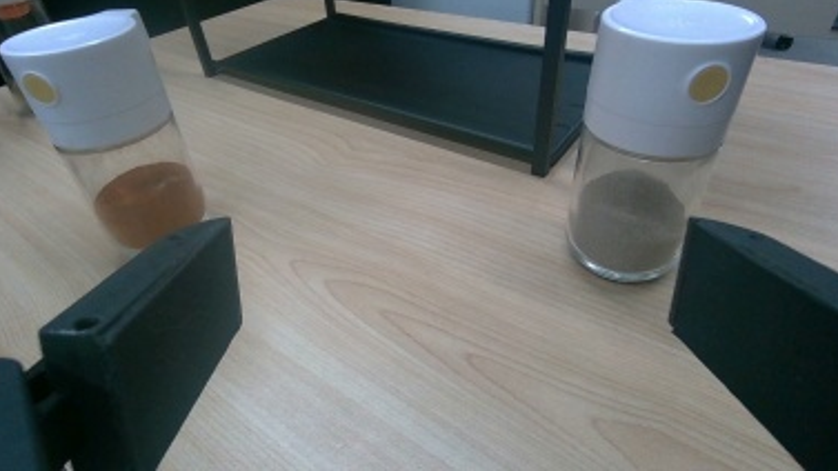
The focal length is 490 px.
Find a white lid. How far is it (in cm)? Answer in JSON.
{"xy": [81, 61], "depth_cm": 21.5}
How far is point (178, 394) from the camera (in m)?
0.069
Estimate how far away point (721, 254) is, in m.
0.082
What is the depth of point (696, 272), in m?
0.088
